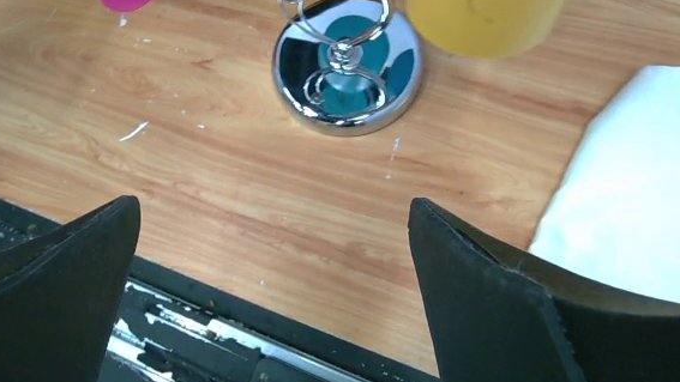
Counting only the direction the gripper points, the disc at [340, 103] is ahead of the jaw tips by 0.229 metres.
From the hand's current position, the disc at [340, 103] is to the right.
